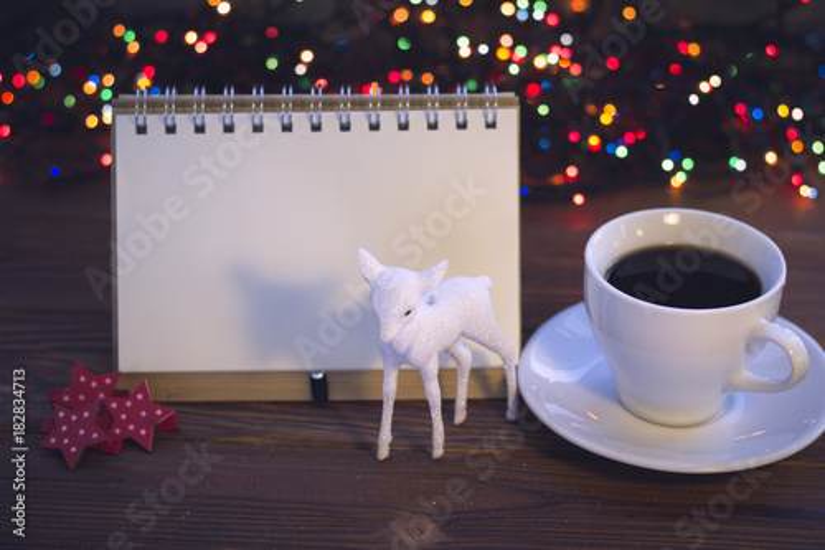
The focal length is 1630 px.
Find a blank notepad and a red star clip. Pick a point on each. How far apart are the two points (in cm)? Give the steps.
Blank notepad: at (301, 223), depth ≈ 80.9 cm
Red star clip: at (136, 417), depth ≈ 78.5 cm
Difference in the image plane ≈ 12.2 cm
Depth difference = 80.9 - 78.5 = 2.4 cm
Straight-line distance = √(difference in the image plane² + depth difference²) = √(12.2² + 2.4²) = 12.4 cm
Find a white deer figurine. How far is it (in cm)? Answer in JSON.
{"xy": [431, 334], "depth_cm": 74.8}
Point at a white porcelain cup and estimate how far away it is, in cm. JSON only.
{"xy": [678, 337], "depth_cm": 73.2}
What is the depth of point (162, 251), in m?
0.809
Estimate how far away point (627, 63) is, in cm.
98.1
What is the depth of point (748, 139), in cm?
97.8
